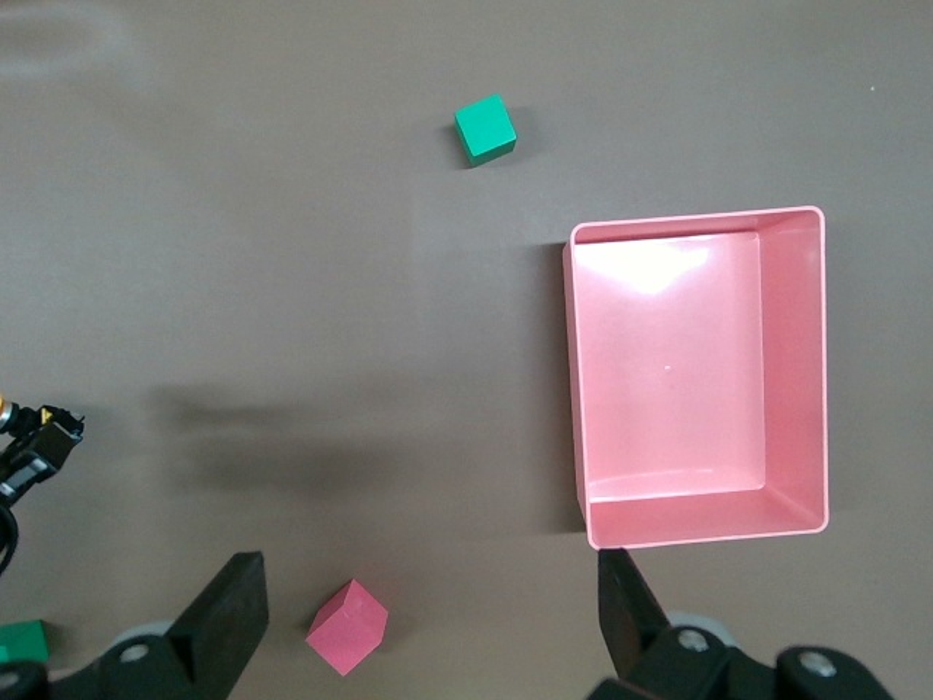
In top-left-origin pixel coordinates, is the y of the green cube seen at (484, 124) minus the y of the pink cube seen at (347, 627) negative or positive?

Negative.

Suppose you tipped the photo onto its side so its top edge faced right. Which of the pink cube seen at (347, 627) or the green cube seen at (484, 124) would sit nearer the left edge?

The pink cube.

